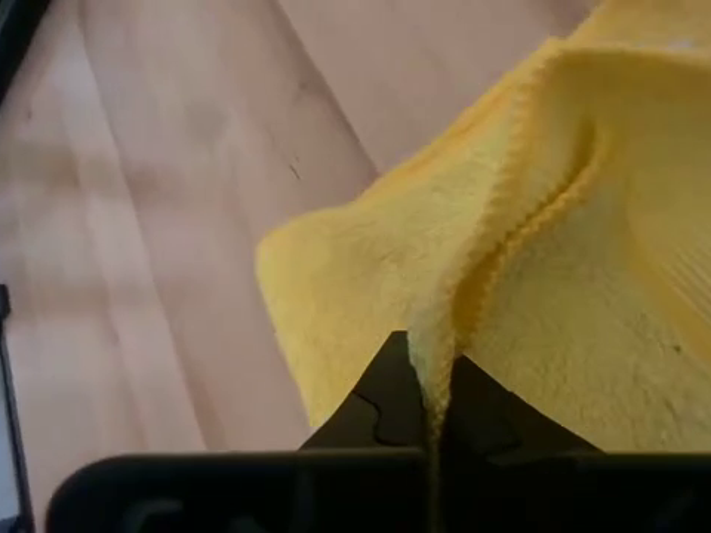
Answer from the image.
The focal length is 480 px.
Question: In this photo, does the stitched hem at x=544, y=205 lie less than 0.086 metres from the point the shot was taken from? Reply YES or NO.
Answer: NO

Question: what is distance of the yellow towel at x=431, y=344 to the camera
(Unit: m)
Answer: 0.094 metres

Question: Next: the spot at pixel x=461, y=422 or the spot at pixel x=40, y=345, which is closer to the camera?
Answer: the spot at pixel x=461, y=422

Question: Could you estimate how far the spot at pixel x=424, y=382 is from the camera, in m?
Answer: 0.081 metres

